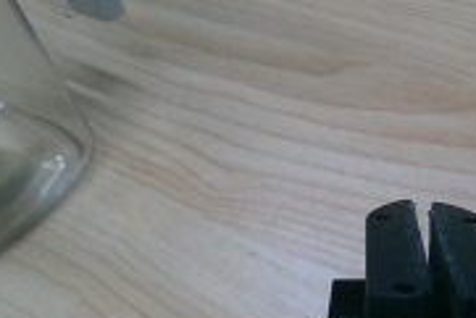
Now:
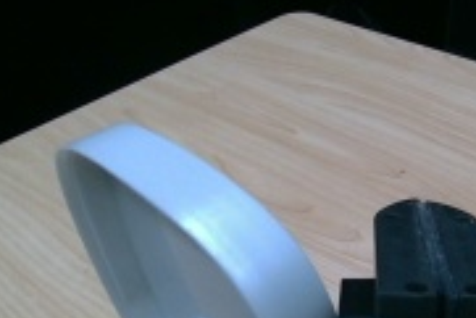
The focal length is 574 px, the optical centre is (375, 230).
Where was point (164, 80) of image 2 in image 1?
out of view
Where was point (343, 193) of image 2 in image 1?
out of view
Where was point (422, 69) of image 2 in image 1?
out of view
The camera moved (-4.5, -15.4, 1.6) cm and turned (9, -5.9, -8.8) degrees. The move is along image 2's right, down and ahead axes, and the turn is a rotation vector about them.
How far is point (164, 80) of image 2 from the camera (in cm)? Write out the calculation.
Match in image 1: out of view, so can't triangulate
Depth ≈ 50.4 cm
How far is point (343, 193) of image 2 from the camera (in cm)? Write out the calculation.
Match in image 1: out of view, so can't triangulate
Depth ≈ 37.7 cm
